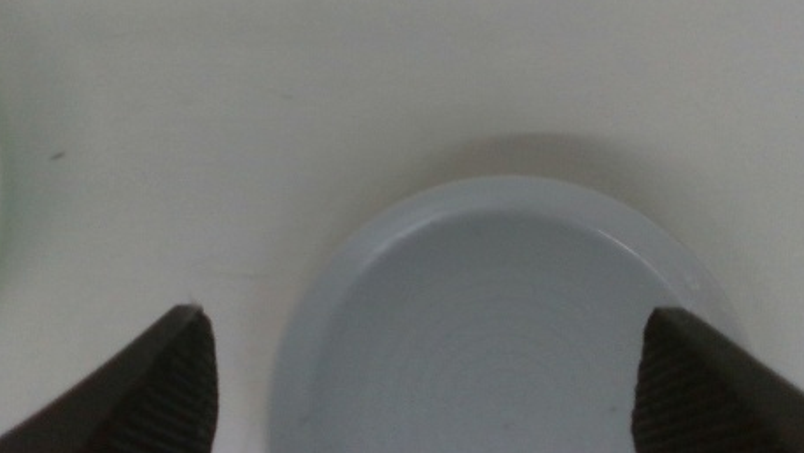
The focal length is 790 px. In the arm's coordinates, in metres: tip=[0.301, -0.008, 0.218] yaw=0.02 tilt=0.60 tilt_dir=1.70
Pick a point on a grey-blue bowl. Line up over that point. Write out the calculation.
Grey-blue bowl: pixel (502, 318)
Where the gripper would land: (442, 360)
Error right in the image ≈ 0.024 m
Error up in the image ≈ 0.017 m
Image right, in the arm's axes = (cos(yaw), sin(yaw)) = (cos(0.02), sin(0.02)) = (1.000, 0.020)
Image up, in the arm's axes = (-sin(yaw), cos(yaw)) = (-0.020, 1.000)
Move = error right * image right + error up * image up = 0.024 * (1.000, 0.020) + 0.017 * (-0.020, 1.000) = (0.024, 0.017) m
Target = tip + move = (0.301, -0.008) + (0.024, 0.017) = (0.325, 0.009) m
Distance to move = sqrt(0.024^2 + 0.017^2) = 0.029 m
Lined up already (within 0.02 m)? 0.029 >= 0.02, so no
